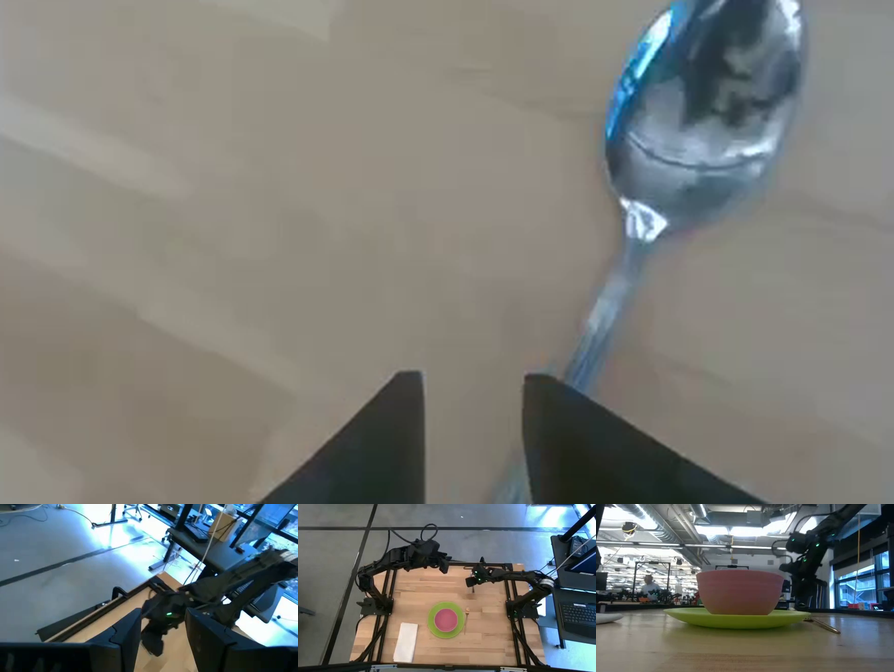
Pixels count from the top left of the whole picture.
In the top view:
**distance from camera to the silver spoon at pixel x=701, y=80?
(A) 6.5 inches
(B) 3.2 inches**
A

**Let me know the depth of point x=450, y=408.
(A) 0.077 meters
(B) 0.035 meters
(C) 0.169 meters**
C

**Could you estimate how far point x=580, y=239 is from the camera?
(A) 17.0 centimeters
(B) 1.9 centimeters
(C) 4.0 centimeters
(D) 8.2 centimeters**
A

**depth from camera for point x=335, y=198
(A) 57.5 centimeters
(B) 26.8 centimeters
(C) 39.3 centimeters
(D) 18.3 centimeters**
D

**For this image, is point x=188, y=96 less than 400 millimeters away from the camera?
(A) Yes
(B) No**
A

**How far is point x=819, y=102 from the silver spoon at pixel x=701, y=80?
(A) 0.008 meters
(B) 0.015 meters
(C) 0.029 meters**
C

